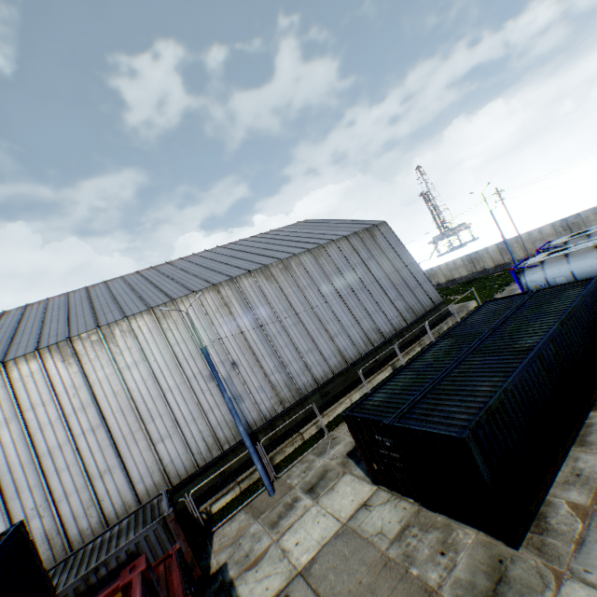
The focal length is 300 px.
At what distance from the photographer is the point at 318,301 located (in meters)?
23.3

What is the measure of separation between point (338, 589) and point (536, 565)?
5052mm

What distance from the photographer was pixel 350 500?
11.5 metres

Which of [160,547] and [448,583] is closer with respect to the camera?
[448,583]

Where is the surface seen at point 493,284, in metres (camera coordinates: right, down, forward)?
(22.50, -1.67, 34.38)

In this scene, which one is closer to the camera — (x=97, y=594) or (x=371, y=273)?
(x=97, y=594)

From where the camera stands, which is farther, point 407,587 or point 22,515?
point 22,515

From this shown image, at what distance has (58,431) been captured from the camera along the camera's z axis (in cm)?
1467

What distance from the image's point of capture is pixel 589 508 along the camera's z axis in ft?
24.4

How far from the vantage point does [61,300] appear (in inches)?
952

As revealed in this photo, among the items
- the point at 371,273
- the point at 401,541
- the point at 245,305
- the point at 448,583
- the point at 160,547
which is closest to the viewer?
the point at 448,583

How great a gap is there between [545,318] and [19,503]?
23736 millimetres

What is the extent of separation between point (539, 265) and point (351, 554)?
74.9 feet

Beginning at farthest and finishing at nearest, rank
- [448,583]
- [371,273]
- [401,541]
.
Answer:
[371,273]
[401,541]
[448,583]

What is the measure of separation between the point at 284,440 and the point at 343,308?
422 inches

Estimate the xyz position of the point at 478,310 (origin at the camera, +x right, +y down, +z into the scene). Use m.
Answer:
(10.32, 0.67, 17.16)

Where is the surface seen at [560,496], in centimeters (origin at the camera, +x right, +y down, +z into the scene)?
(704, 533, 803)

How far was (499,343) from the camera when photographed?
11.7 metres

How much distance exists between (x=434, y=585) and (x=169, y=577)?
6624mm

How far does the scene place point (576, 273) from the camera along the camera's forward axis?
2005 centimetres

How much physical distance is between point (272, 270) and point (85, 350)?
12852mm

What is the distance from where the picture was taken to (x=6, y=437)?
1395 centimetres

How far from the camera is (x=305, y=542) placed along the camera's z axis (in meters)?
10.5
